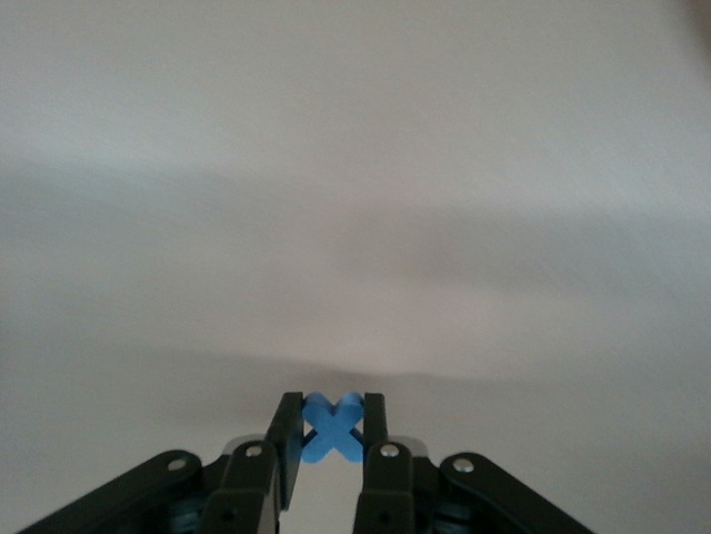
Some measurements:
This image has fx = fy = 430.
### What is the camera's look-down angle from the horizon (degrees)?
around 82°

